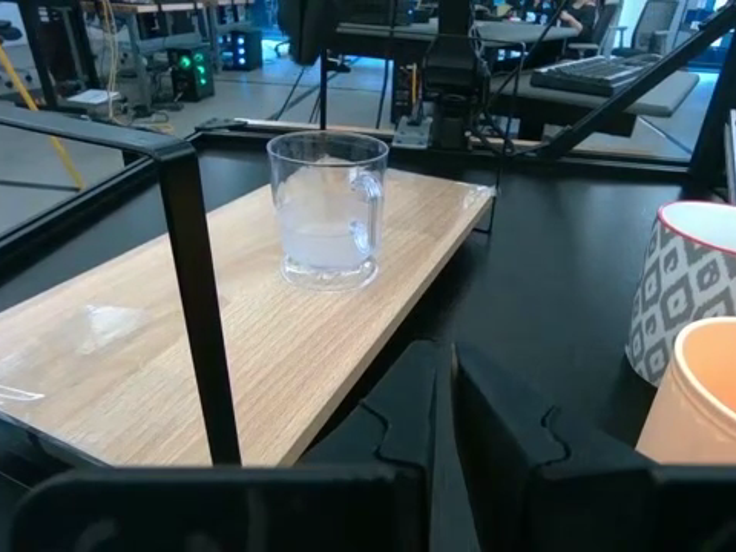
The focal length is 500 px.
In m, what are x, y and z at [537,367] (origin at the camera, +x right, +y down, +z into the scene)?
(0.112, 0.060, 0.322)

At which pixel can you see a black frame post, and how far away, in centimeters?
[203, 292], 12.9 centimeters

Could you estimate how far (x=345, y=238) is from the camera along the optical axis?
11.91 inches

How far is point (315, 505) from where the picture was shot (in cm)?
3.6

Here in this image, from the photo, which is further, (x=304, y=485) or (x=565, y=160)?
(x=565, y=160)

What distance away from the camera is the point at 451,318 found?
0.372m

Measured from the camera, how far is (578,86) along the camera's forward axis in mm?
901

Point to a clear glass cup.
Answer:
(325, 207)

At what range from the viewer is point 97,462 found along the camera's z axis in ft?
0.641

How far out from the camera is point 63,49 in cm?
398.8

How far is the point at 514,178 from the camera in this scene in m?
0.657

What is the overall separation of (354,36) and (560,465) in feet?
3.883

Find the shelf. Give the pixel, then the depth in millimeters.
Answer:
[134, 338], 266 millimeters

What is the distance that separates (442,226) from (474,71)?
32.5cm

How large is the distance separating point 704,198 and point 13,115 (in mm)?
719

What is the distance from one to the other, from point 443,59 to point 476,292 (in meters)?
0.371

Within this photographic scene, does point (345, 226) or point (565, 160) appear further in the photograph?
point (565, 160)

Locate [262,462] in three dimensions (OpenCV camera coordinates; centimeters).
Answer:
(-4.0, 7.2, 19.4)

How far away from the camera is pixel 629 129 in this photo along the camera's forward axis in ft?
2.864

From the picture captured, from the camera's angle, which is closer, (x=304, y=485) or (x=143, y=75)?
(x=304, y=485)
